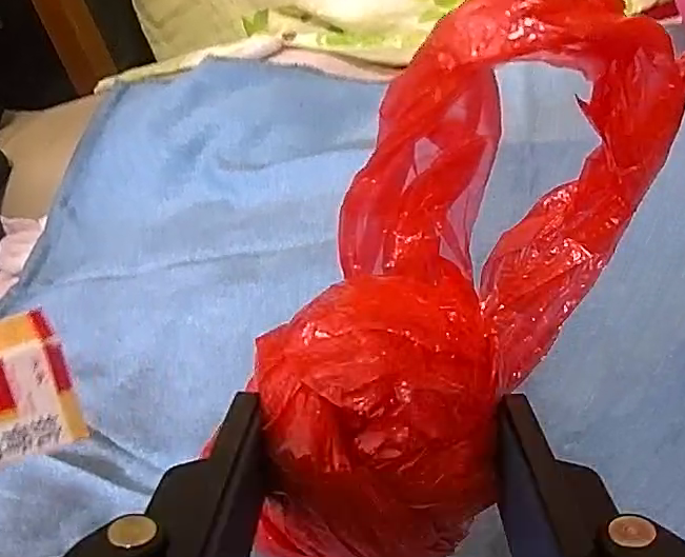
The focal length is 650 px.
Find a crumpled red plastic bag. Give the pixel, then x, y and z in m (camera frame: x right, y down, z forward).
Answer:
(382, 432), at (0.006, 0.025, 0.102)

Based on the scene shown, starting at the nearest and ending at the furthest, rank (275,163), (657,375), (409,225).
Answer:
(409,225) → (657,375) → (275,163)

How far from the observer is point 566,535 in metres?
0.074

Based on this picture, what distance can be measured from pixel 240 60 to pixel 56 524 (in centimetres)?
52.0

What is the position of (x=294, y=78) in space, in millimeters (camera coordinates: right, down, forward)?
(-53, -214, 670)

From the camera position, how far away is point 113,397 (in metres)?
0.410

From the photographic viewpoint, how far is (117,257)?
582mm

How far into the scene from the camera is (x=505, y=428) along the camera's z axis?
10.4 centimetres

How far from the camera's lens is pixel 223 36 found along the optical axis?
102.2cm

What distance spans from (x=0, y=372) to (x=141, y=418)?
164mm

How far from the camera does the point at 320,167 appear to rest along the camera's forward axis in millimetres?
564

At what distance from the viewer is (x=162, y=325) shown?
0.456 meters

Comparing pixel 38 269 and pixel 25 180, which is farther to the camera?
pixel 25 180

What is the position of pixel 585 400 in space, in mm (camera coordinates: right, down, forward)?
(106, 55, 267)

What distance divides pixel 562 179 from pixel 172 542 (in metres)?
0.378

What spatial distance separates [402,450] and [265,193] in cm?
48.7

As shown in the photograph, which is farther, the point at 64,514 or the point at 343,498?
the point at 64,514

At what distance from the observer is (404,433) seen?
10.2 cm
